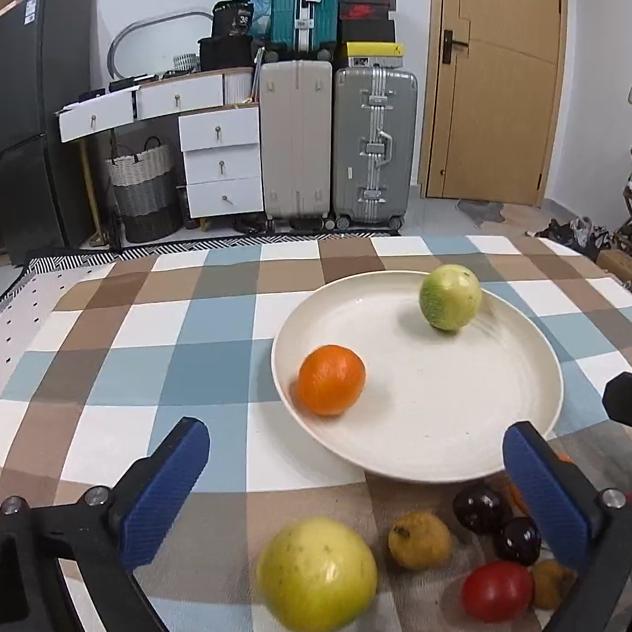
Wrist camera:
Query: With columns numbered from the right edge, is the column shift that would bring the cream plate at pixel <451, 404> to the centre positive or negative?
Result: positive
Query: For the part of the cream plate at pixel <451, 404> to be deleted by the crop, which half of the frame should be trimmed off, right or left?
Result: right
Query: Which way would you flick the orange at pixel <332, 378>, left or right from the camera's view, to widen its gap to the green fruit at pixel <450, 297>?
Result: left
